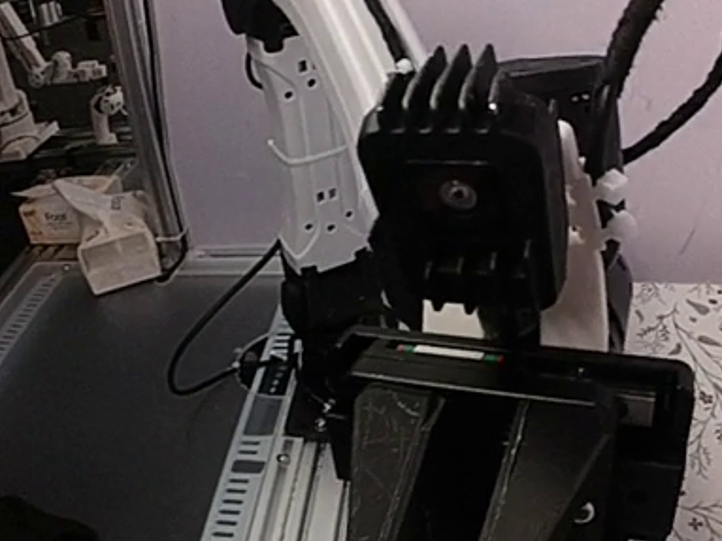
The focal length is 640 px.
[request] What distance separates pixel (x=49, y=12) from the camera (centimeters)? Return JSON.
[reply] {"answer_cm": 81.6}
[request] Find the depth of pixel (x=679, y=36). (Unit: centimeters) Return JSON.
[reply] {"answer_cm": 60.7}
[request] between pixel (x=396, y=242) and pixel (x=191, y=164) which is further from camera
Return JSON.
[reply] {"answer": "pixel (x=191, y=164)"}
